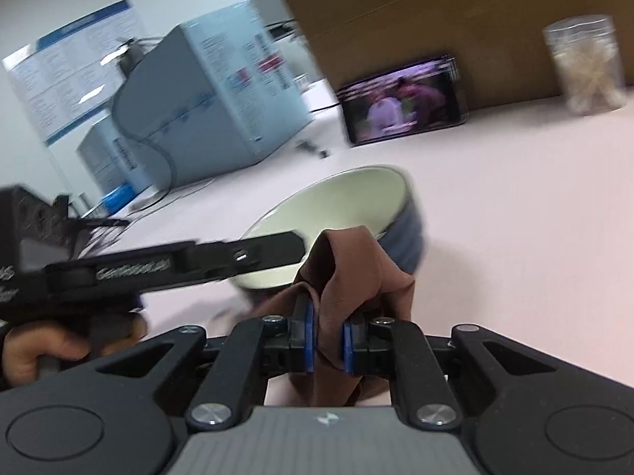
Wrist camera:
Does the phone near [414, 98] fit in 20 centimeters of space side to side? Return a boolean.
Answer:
true
